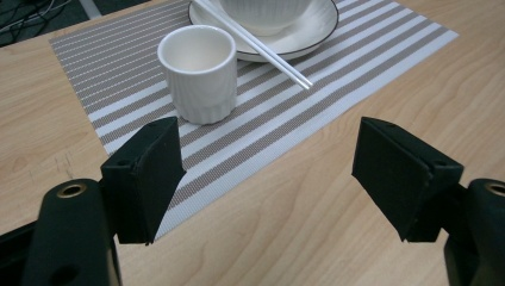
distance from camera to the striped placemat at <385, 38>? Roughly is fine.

34 cm

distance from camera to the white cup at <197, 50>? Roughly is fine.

25 cm

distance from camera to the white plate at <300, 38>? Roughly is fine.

32 cm

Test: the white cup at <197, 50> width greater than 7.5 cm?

No

